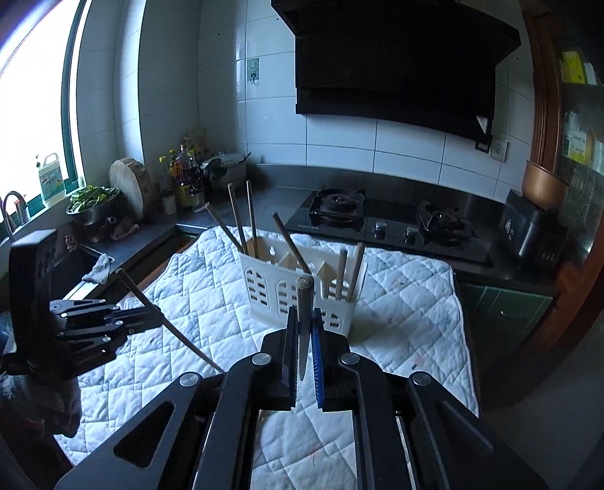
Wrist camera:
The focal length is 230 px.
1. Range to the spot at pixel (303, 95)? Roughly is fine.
About 33 in
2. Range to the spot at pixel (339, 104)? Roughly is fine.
About 33 in
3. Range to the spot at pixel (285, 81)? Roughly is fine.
About 34 in
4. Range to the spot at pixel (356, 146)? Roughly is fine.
About 38 in
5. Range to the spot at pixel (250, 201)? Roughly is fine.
About 15 in
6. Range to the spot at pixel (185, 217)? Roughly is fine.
About 34 in
